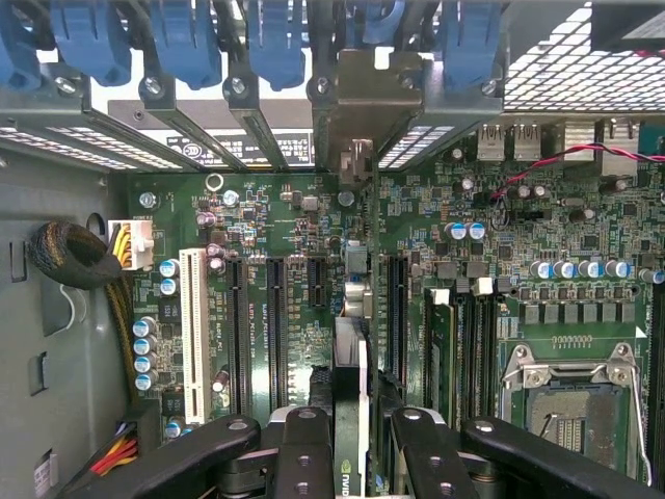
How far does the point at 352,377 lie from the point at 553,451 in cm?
5.7

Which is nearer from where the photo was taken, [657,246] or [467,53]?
[467,53]

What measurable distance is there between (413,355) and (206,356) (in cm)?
10.6

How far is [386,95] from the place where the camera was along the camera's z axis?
3.86 inches

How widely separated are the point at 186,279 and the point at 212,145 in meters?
0.078

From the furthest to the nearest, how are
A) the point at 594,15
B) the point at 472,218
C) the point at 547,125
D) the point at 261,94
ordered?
1. the point at 472,218
2. the point at 547,125
3. the point at 261,94
4. the point at 594,15

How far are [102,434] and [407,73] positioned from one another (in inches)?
7.96

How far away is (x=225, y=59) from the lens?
95mm

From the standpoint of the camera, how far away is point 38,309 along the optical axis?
152 mm

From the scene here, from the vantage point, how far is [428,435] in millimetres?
94

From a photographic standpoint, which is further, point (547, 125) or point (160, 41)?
point (547, 125)

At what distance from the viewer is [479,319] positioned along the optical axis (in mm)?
214

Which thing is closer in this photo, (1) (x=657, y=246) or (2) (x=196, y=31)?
(2) (x=196, y=31)

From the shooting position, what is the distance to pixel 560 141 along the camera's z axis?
18.7 centimetres

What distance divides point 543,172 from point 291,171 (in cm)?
12.9

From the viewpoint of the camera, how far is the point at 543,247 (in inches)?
8.42

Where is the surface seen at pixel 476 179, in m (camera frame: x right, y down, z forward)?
(0.074, -0.038, 0.209)

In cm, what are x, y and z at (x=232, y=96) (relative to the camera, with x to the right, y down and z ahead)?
(-2.4, -3.8, 9.9)

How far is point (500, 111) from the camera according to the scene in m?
0.102

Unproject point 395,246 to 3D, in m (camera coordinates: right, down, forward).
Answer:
(0.033, -0.004, 0.211)

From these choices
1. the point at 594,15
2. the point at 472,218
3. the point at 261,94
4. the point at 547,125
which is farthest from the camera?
the point at 472,218

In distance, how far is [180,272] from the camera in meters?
0.197

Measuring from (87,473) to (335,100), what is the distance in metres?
0.173
